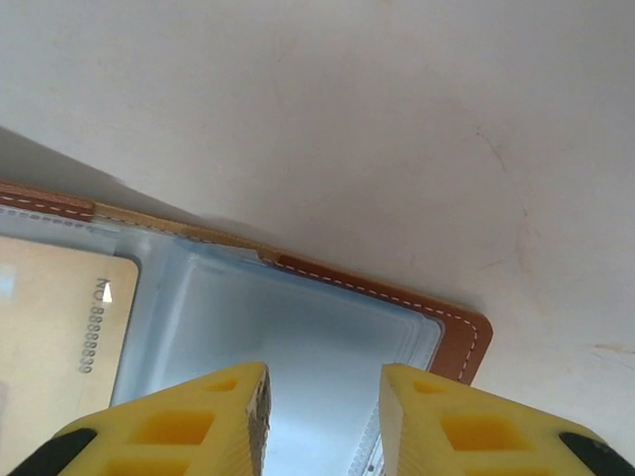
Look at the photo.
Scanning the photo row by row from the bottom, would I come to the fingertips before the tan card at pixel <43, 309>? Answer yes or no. yes
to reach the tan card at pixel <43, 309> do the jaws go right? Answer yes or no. no
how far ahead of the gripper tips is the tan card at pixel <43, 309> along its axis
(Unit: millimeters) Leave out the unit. 15
